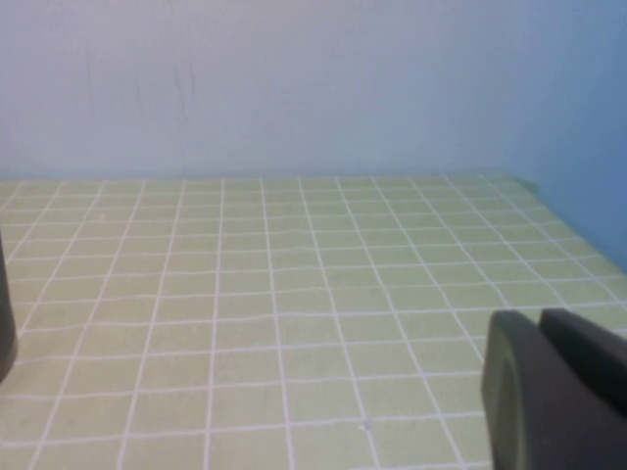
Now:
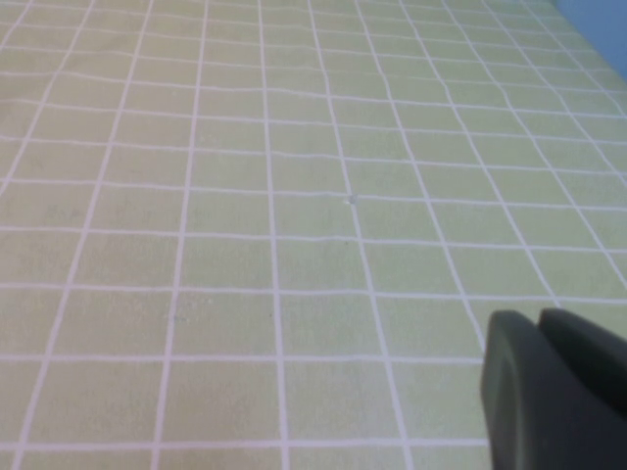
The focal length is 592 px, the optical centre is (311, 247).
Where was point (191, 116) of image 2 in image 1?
[210, 352]
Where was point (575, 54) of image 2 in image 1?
[562, 243]
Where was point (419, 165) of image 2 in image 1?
[429, 379]
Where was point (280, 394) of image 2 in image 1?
out of view
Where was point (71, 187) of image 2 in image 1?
[99, 445]
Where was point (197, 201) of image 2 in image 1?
[218, 445]
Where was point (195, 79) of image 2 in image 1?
[212, 313]
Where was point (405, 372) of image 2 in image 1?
out of view
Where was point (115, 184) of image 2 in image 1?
[140, 436]
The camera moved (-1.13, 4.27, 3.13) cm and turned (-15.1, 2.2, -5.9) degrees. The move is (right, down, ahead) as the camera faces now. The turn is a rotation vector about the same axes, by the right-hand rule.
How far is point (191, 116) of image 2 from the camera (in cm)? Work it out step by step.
In image 1: (210, 352)
Lens distortion: small
Corrected for the turn = (210, 352) rotated by (15.1, -2.2, 5.9) degrees = (185, 183)
Parallax in y = 183 - 116 = 67 px
Pixels from centre = 183 - 247 = -64 px
Depth = (focal length * move down - pixels from centre * move ahead) / parallax = (592 * 4.27 - (-64) * 3.13) / 67 = (2527.84 - (-200.32)) / 67 = 2728.16 / 67 = 40.7 cm
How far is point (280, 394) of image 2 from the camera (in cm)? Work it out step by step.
In image 1: out of view, so can't triangulate
Estimated depth ≈ 26.3 cm
